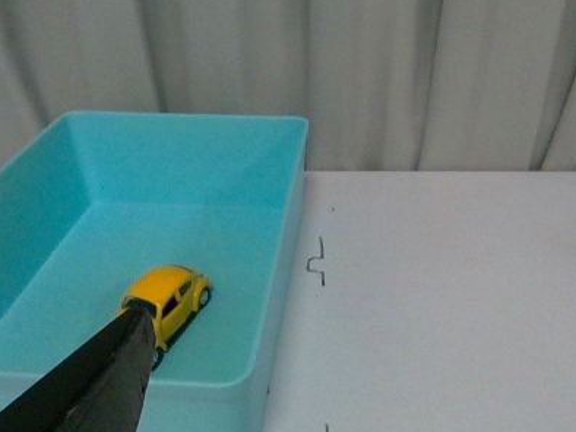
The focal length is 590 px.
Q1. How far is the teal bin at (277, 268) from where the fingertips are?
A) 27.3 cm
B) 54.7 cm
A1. A

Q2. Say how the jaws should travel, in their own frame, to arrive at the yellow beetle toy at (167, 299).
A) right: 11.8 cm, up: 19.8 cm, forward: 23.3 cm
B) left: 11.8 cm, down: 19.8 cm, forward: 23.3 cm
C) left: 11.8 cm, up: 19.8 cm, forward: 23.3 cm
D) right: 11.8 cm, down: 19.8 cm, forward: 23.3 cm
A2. B

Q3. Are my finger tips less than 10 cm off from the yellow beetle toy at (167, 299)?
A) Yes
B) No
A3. B

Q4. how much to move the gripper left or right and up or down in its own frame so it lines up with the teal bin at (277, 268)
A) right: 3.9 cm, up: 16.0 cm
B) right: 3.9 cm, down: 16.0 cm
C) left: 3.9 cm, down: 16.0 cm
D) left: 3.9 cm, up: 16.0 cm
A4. C

